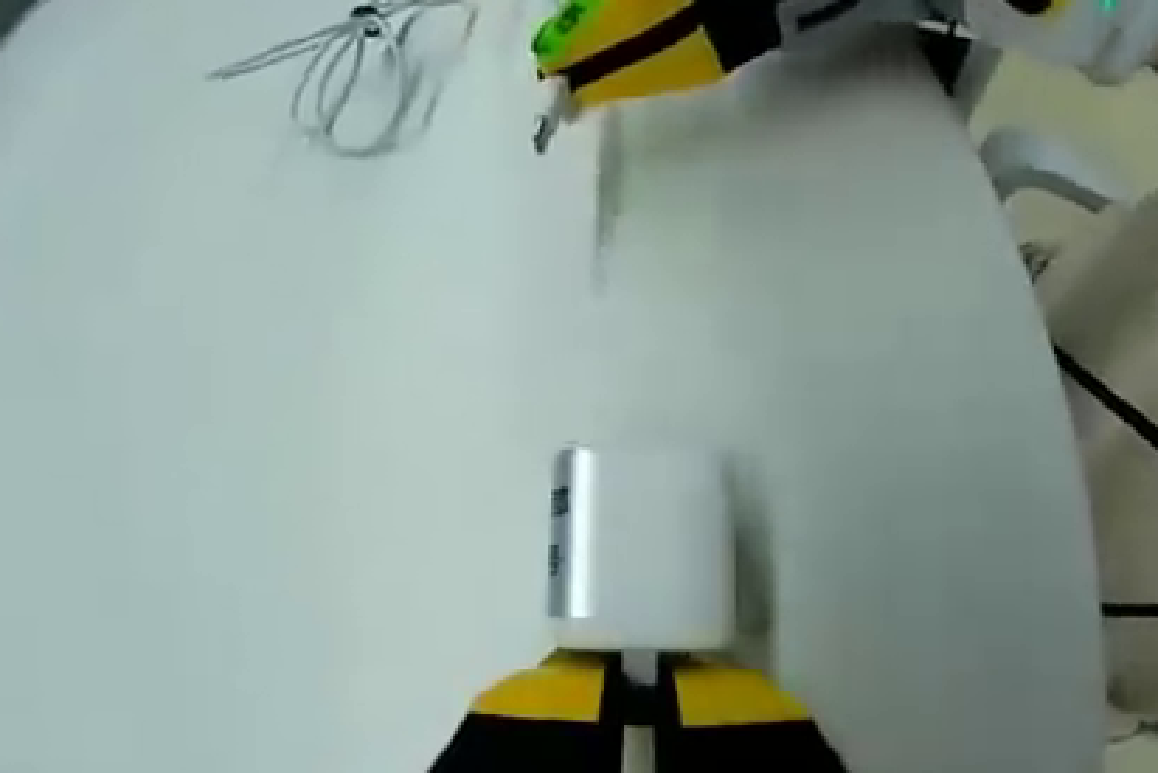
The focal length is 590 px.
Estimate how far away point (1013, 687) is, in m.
0.116
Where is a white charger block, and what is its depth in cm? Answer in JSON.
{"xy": [642, 515], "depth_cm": 9.8}
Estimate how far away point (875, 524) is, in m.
0.138
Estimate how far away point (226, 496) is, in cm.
14.5
